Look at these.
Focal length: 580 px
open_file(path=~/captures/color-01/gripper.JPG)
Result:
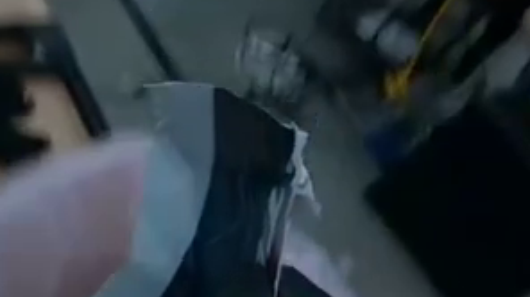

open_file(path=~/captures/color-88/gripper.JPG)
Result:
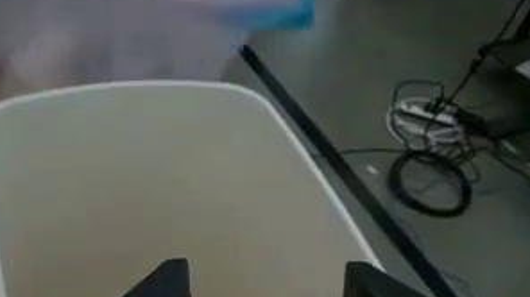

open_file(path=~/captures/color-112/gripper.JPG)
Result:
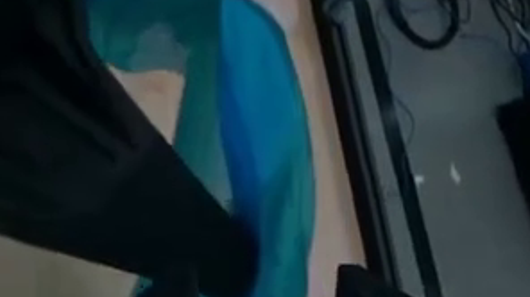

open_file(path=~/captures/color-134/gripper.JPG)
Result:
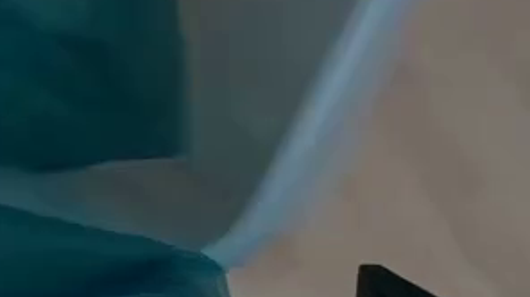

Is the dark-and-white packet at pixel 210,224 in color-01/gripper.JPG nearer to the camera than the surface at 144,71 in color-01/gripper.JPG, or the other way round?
The dark-and-white packet at pixel 210,224 in color-01/gripper.JPG.
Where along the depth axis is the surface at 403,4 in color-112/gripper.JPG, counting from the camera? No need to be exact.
Approx. 2.1 m.
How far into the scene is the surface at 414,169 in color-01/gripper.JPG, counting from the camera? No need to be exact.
Approx. 2.1 m.
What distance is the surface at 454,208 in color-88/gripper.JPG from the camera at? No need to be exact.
Approx. 2.2 m.
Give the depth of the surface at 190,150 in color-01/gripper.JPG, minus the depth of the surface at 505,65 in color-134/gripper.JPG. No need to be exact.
-0.3 m.
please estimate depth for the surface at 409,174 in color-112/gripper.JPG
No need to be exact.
Approx. 1.9 m.
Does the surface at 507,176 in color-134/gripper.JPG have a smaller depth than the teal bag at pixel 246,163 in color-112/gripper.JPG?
Nope.
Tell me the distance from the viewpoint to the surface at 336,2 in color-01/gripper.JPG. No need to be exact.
Approx. 3.0 m.
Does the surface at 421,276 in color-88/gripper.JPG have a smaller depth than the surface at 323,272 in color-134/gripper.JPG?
Nope.
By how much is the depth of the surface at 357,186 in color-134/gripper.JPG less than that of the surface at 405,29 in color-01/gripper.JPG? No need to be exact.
2.4 m.
